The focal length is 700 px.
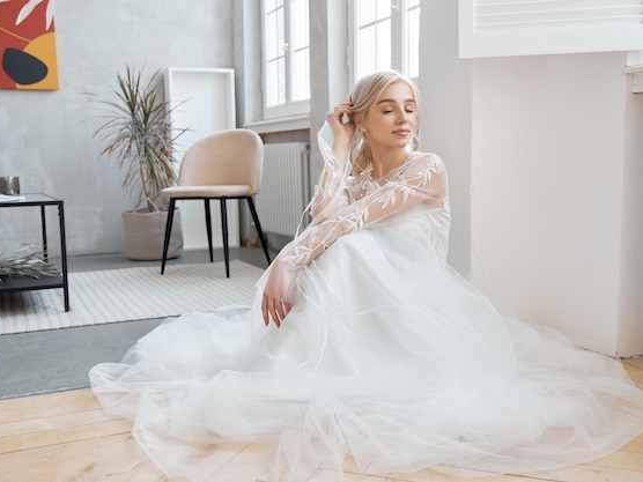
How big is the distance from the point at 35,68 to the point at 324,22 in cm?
210

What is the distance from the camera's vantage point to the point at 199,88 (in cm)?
519

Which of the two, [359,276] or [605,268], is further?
[605,268]

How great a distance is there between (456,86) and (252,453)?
148cm

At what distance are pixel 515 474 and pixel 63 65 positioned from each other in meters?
4.36

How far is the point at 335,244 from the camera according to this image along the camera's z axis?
1.74 metres

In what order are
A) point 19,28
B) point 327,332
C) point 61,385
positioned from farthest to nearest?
1. point 19,28
2. point 61,385
3. point 327,332

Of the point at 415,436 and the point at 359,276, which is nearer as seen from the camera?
the point at 415,436

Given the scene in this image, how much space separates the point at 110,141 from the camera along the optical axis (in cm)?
493

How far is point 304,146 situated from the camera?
14.2 ft

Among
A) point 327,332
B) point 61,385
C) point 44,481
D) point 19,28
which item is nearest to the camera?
point 44,481

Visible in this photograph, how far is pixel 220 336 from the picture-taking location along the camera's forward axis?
2.11 m

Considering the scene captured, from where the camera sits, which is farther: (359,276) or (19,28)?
(19,28)

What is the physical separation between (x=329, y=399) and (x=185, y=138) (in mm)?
3881

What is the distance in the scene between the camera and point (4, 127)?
465 cm

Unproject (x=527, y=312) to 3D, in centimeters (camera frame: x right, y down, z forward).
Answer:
(71, 25, 243)

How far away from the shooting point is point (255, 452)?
4.85 ft

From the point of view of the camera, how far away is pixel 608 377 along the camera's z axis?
1.83 meters

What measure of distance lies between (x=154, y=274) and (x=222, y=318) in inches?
68.7

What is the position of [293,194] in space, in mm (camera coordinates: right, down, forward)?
(-182, -297, 4486)

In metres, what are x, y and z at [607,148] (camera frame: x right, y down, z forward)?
(0.87, -0.28, 2.15)

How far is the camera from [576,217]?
225 centimetres

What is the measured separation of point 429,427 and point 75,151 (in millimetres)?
4046
